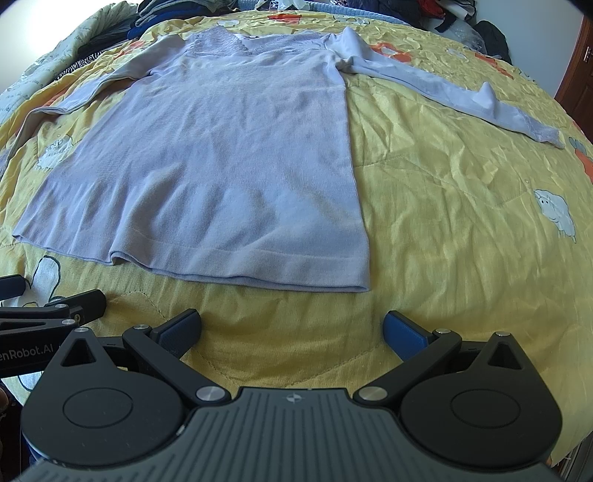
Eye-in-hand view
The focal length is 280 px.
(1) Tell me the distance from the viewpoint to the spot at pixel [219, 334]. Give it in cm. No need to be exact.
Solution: The depth is 12 cm.
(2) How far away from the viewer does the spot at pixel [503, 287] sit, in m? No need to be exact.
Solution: Roughly 0.13 m from the viewpoint.
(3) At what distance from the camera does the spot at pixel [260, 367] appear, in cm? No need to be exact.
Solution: 11 cm, roughly.
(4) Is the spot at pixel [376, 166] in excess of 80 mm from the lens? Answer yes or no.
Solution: Yes.
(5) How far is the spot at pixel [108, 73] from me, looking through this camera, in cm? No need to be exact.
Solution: It's roughly 31 cm from the lens.
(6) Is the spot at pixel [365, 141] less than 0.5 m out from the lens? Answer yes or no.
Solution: Yes.
